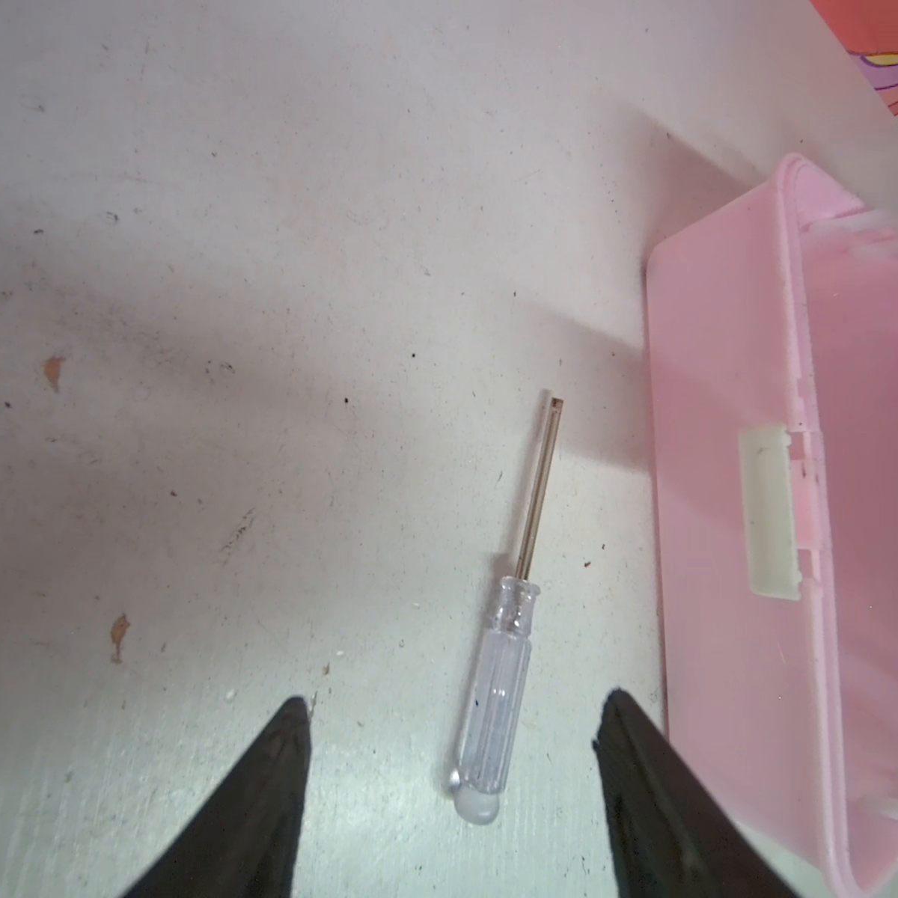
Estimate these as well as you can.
[request] Measuring x from the photo's centre, increasing to the left, is the white handle's horizontal error negative or positive?
[reply] Negative
[request] Which border of the frame, left or right, lies furthest from the white handle?
[reply] Left
